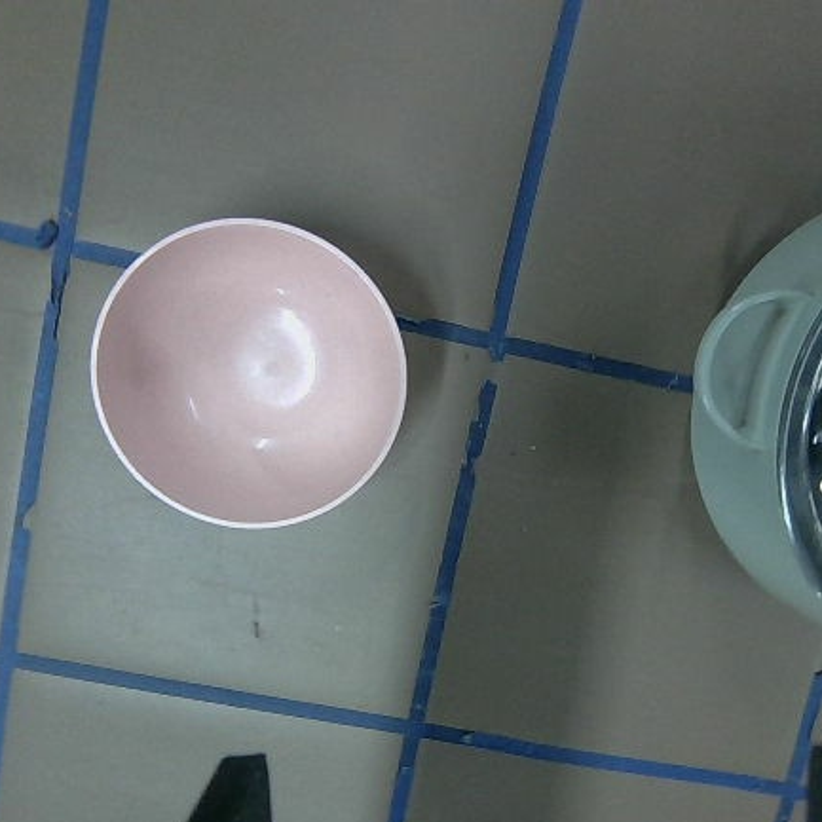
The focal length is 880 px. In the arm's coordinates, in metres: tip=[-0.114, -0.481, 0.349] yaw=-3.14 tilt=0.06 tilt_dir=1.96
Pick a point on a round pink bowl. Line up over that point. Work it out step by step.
Round pink bowl: pixel (251, 378)
Spot straight below the gripper: (472, 459)
Offset right in the picture ≈ -0.123 m
Offset up in the picture ≈ 0.048 m
Picture right, in the arm's axes = (cos(yaw), sin(yaw)) = (cos(-3.14), sin(-3.14)) = (-1.000, -0.002)
Picture up, in the arm's axes = (-sin(yaw), cos(yaw)) = (0.002, -1.000)
Move = offset right × picture right + offset up × picture up = -0.123 × (-1.000, -0.002) + 0.048 × (0.002, -1.000) = (0.123, -0.048) m
New position = tip + move = (-0.114, -0.481) + (0.123, -0.048) = (0.009, -0.529) m
Length of the move = √(0.123² + (-0.048)²) = 0.132 m
Already lined up (within 0.02 m)? 0.132 ≥ 0.02, so no
